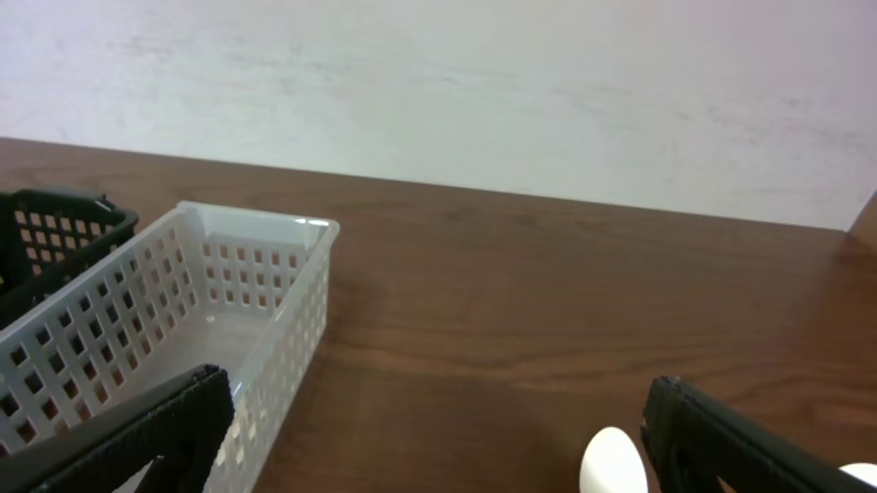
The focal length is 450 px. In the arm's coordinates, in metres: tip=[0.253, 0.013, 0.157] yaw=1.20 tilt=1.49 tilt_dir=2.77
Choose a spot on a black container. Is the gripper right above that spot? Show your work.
Black container: at (65, 228)
Spot straight below the gripper: below the image
Gap right in the image ≈ -0.271 m
Gap up in the image ≈ 0.222 m
Image right, in the arm's axes = (cos(yaw), sin(yaw)) = (cos(1.20), sin(1.20)) = (0.362, 0.932)
Image up, in the arm's axes = (-sin(yaw), cos(yaw)) = (-0.932, 0.362)
Move = gap right * image right + gap up * image up = -0.271 * (0.362, 0.932) + 0.222 * (-0.932, 0.362) = (-0.305, -0.172) m
Goal = tip + move = (0.253, 0.013) + (-0.305, -0.172) = (-0.052, -0.159) m
Distance to move = sqrt((-0.305)^2 + (-0.172)^2) = 0.350 m
Lined up (within 0.02 m)? 0.350 >= 0.02, so no
